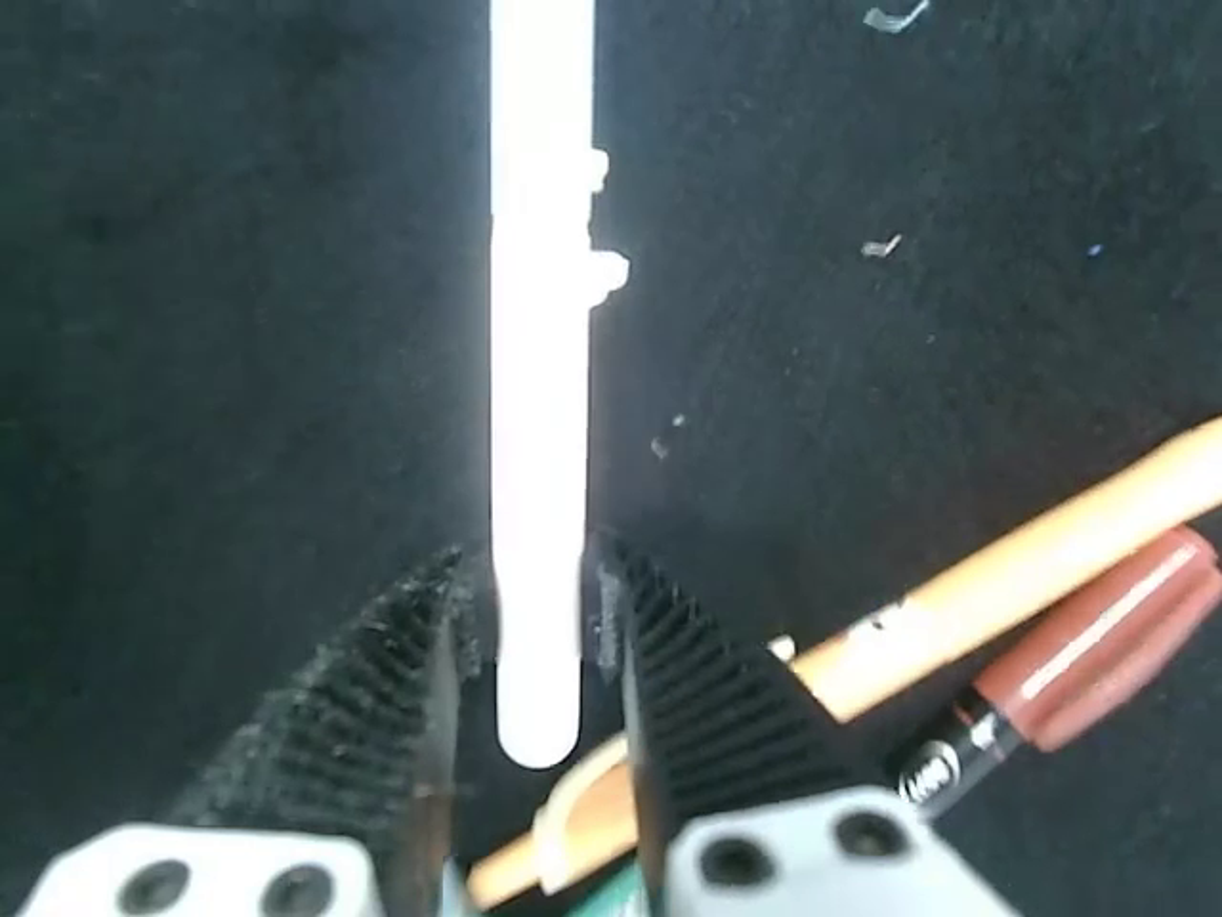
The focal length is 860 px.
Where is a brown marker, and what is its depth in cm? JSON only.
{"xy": [1110, 639], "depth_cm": 13.6}
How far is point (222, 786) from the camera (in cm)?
8.2
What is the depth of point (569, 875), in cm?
13.3
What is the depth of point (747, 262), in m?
0.121
